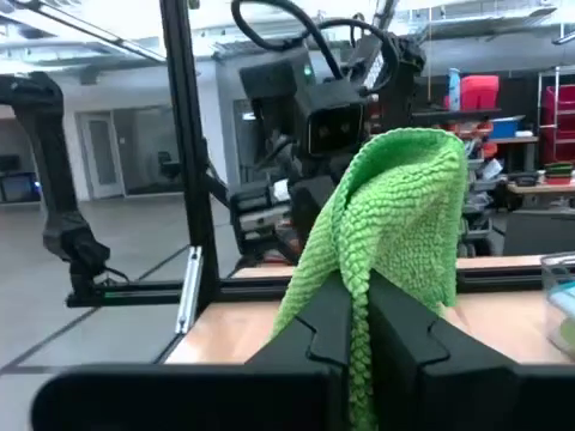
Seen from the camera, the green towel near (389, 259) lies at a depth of 107 mm.
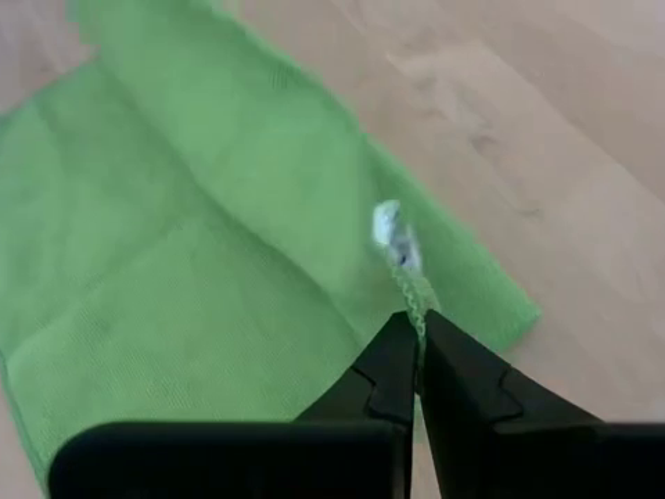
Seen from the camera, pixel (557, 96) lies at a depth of 216 mm.
